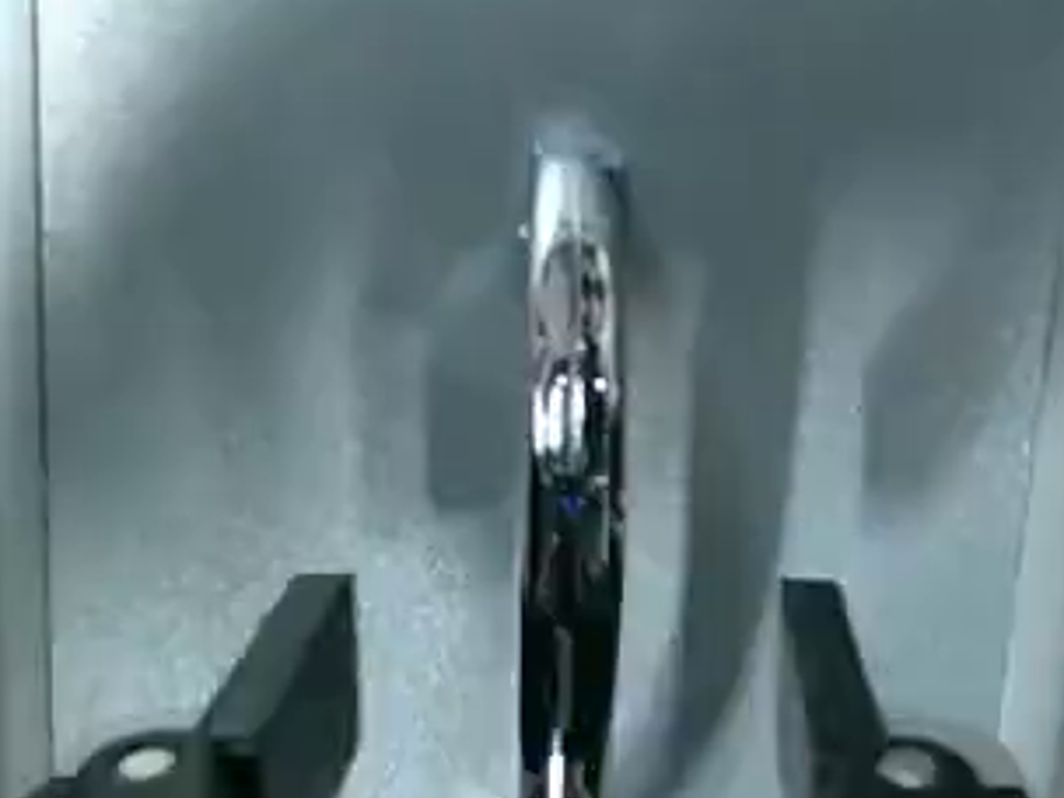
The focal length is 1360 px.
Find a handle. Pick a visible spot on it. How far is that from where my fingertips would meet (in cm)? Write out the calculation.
Where the fingertips would meet: at (571, 642), depth ≈ 15.6 cm
Handle: at (572, 498), depth ≈ 14.2 cm
Ahead = object depth − fingertip depth = 14.2 − 15.6 = -1.4 cm
Right of the fingertips ≈ 0.1 cm
Down from the fingertips ≈ -2.0 cm
Total distance = √(ahead² + right² + down²) = √((-1.4)² + 0.1² + (-2.0)²) = 2.4 cm
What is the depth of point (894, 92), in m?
0.163
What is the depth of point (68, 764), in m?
0.173
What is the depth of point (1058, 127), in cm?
16.5
